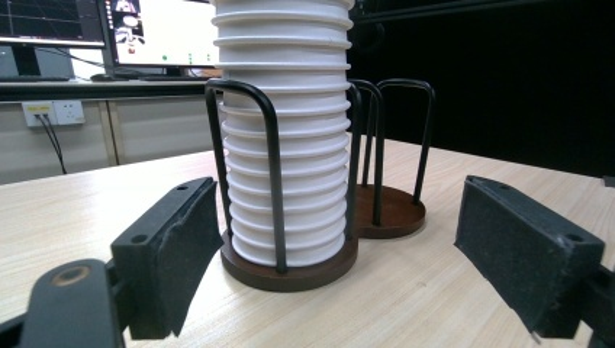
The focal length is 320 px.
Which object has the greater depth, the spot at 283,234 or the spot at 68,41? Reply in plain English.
The spot at 68,41.
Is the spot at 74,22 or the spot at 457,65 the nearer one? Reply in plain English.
Looks like the spot at 457,65.
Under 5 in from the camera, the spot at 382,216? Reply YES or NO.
NO
